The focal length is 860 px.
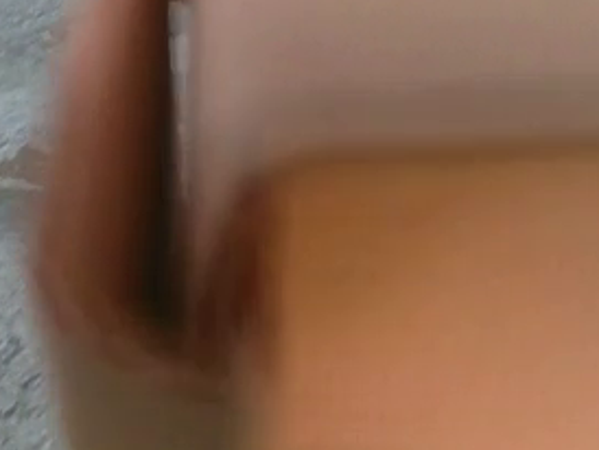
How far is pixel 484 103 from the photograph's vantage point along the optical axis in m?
0.069

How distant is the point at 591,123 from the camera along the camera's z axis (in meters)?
0.070

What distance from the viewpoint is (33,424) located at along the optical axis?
13.1cm

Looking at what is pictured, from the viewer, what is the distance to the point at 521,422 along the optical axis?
0.326 feet

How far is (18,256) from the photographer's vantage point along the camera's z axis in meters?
0.152

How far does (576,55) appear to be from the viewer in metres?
0.071

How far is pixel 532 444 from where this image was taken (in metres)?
0.103

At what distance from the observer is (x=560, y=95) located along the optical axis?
70mm

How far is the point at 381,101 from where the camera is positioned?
0.068m
